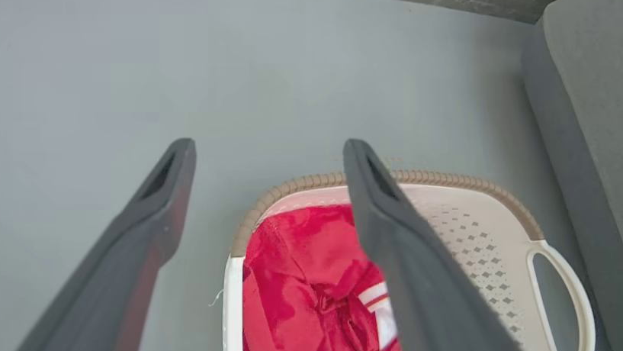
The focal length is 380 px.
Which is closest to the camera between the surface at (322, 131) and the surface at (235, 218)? surface at (235, 218)
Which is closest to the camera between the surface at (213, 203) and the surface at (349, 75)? surface at (213, 203)
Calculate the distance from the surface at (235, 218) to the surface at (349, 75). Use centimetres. 24.8
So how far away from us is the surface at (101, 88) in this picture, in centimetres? 36.3
